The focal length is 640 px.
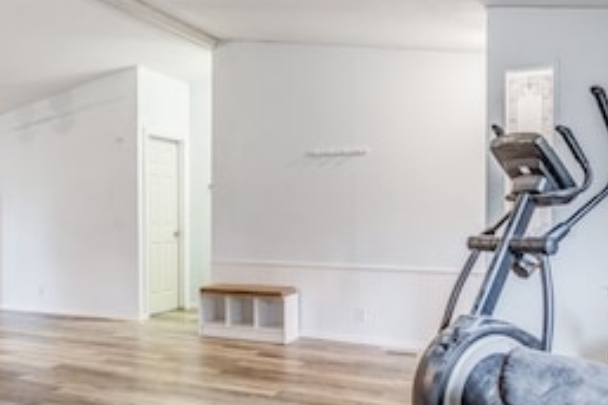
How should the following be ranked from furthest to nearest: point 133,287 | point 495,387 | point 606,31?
point 133,287 > point 606,31 > point 495,387

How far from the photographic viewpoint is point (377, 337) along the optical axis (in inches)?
218

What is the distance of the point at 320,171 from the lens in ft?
18.7

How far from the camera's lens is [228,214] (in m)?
6.00

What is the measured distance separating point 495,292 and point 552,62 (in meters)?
1.71

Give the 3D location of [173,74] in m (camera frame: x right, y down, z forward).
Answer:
(-1.48, -1.42, 7.01)

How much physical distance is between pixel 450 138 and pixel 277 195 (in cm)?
158

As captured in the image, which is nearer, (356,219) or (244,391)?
(244,391)

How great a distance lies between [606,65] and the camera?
4.00m

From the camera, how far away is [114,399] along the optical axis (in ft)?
12.5

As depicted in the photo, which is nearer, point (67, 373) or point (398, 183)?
point (67, 373)

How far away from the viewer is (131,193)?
6490 millimetres

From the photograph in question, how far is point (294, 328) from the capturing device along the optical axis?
5.71 meters

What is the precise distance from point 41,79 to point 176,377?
3644mm

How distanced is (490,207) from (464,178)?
1.14 metres

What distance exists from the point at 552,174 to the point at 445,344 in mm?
1146

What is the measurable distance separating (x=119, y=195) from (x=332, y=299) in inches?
99.5

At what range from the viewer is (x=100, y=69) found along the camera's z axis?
6.36 metres

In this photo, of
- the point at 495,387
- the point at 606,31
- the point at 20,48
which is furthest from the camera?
the point at 20,48

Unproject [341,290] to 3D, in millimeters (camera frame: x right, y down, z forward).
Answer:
(301, 772, 5654)

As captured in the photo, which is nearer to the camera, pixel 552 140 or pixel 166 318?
pixel 552 140

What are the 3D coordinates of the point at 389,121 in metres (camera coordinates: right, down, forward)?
(0.69, -0.68, 5.51)

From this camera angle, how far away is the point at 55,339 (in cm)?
543
